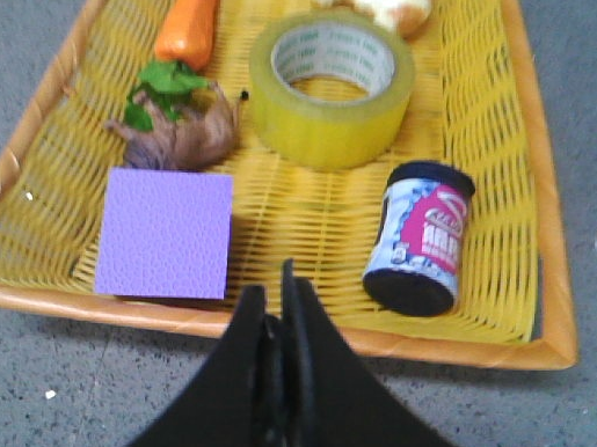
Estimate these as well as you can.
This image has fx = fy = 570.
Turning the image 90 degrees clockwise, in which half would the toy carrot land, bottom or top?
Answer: top
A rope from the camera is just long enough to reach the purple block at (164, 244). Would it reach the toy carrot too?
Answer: no
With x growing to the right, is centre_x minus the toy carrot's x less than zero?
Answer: no
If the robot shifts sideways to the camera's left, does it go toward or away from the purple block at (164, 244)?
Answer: toward
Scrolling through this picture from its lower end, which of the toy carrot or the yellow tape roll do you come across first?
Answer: the yellow tape roll
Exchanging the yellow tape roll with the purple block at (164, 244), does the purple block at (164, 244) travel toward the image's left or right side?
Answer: right
